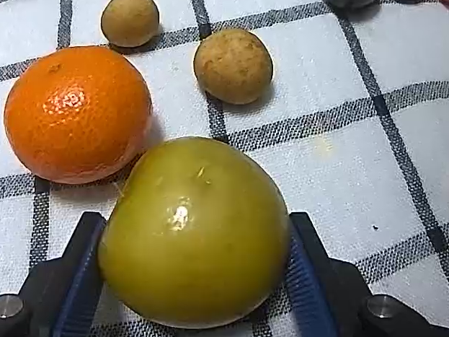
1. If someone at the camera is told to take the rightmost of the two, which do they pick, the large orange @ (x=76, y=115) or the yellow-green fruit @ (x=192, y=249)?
the yellow-green fruit
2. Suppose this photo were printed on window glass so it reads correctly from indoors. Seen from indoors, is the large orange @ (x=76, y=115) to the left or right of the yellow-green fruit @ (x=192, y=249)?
left
